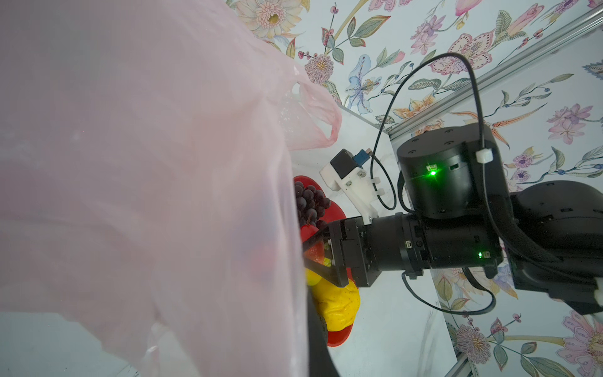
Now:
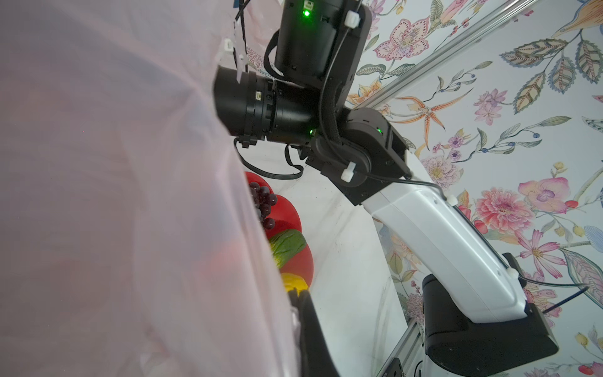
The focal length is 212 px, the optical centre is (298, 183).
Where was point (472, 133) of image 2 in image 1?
[545, 152]
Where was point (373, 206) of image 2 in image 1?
moved
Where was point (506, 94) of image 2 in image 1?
[591, 110]
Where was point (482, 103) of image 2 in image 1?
[559, 120]
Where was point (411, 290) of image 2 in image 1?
[462, 321]
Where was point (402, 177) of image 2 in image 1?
moved
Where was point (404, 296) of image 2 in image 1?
[454, 327]
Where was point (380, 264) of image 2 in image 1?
[427, 286]
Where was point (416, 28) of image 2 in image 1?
[479, 42]
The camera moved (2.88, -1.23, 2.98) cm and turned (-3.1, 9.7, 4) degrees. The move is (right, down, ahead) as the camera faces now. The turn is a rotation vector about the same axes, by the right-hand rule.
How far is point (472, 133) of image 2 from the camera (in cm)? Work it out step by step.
Same point in image 1: (545, 152)
Lens distortion: small
Without the rotation = (545, 152) rotated by (3.1, -9.7, -4) degrees = (473, 132)
Shift in x = 473 - 472 = 1 px, too small to triangulate
Depth: about 64.4 cm
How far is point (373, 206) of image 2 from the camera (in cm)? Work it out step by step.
Same point in image 1: it moved, so can't triangulate
Depth: about 20.4 cm
